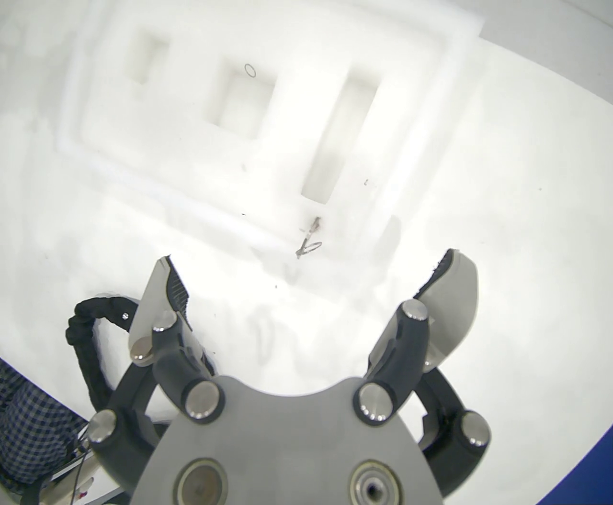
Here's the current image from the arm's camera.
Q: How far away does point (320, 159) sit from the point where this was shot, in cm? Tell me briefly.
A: From the viewpoint of this photo, point (320, 159) is 17.8 centimeters away.
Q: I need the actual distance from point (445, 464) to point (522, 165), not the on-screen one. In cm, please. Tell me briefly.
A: The direct distance between point (445, 464) and point (522, 165) works out to 23.1 centimeters.
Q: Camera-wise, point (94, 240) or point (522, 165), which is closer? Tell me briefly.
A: Of the two, point (94, 240) and point (522, 165), the one nearest the camera is point (522, 165).
